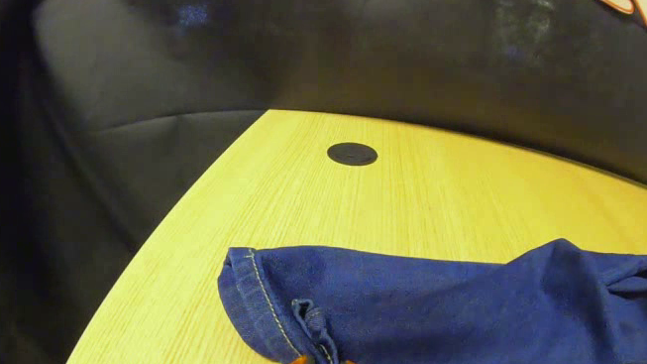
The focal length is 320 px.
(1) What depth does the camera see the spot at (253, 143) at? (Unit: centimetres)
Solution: The depth is 37.6 cm.
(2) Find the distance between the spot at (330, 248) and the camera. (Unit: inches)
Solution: It's roughly 7.5 in from the lens.
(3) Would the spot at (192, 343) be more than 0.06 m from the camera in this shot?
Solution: Yes.
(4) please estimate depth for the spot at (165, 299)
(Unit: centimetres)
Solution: Roughly 16.5 cm from the viewpoint.
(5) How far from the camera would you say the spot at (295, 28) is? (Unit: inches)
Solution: Estimated at 15.0 in.
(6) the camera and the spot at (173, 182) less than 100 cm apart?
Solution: Yes.
